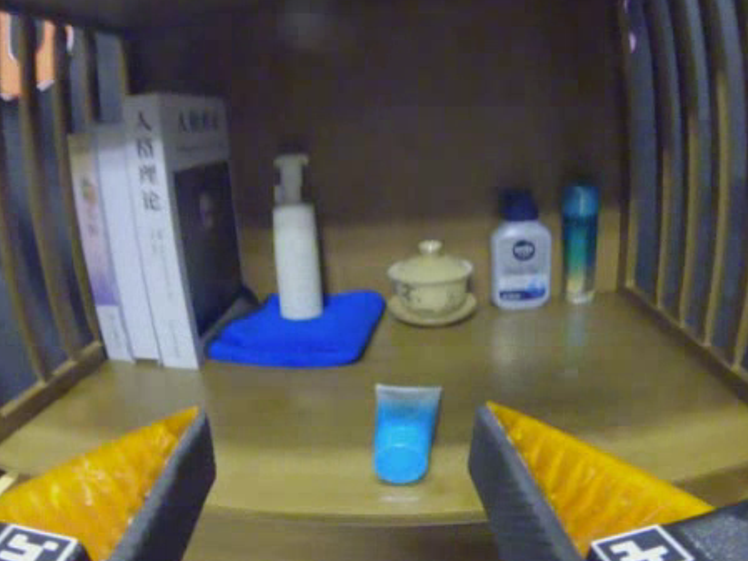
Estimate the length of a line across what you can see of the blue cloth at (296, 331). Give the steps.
Real span ≈ 14.8 cm
Opposite edges: (216, 337), (376, 327)
Apparent span = √((376 - 216)² + (337 - 327)²) = 160 px
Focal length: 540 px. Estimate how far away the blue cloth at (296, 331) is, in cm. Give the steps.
Distance = focal length · real span / apparent span = 540 · 14.8 / 160 = 50.0 cm
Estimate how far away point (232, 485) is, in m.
0.274
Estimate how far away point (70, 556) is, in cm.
6.0
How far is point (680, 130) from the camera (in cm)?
38.0
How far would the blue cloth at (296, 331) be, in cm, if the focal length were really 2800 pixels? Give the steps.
Distance = focal length · real span / apparent span = 2800 · 14.8 / 160 = 259.0 cm
